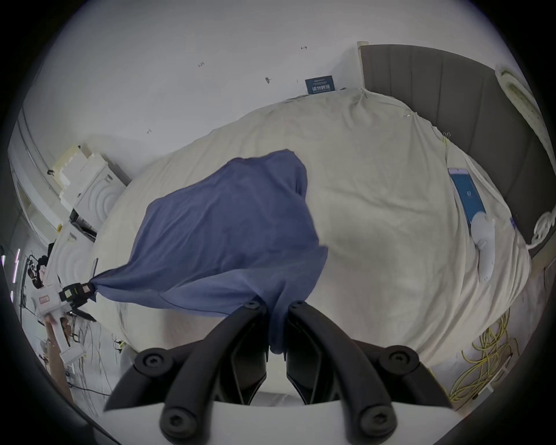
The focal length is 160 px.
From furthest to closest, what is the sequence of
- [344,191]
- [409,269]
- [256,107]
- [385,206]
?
[256,107], [344,191], [385,206], [409,269]

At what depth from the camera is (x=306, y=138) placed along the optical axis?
18.25 inches

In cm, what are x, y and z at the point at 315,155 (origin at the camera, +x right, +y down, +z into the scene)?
(9.8, -17.7, 40.2)

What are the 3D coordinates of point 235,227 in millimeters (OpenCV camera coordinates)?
(-90, 10, 340)

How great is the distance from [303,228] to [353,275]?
116 mm

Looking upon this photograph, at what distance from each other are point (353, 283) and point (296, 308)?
17.6 cm

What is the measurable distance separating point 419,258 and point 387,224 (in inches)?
3.23

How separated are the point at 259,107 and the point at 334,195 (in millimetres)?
942

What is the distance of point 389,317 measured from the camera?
0.561 ft

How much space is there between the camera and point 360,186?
30.6 centimetres

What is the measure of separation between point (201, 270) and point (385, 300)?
332mm

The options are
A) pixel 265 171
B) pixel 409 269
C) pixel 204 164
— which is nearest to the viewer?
pixel 409 269

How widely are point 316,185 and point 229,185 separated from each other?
0.225 metres

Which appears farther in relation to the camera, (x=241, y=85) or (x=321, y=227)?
(x=241, y=85)

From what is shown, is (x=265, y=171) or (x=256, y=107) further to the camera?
(x=256, y=107)

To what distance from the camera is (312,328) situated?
64 millimetres

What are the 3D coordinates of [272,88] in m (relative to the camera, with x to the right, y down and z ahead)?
(-0.039, -0.837, 0.804)

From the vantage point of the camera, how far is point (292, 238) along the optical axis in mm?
286

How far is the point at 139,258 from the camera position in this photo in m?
0.383

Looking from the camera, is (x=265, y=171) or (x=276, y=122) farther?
(x=276, y=122)

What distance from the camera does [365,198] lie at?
0.286m

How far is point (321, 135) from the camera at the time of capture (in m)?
0.451

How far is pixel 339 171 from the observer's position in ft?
1.133
